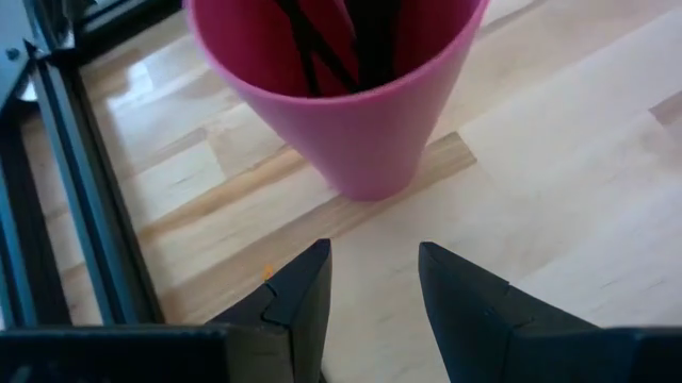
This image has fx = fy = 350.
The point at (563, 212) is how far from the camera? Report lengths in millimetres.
Approximately 183 millimetres.

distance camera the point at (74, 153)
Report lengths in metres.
Roughly 0.214 metres.

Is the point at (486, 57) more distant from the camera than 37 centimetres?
No.

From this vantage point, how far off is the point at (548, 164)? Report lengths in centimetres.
The camera is 19.0 centimetres from the point at (548, 164).

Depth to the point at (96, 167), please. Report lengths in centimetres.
About 21.2 centimetres.

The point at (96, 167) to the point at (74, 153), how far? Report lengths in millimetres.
About 18 millimetres apart.

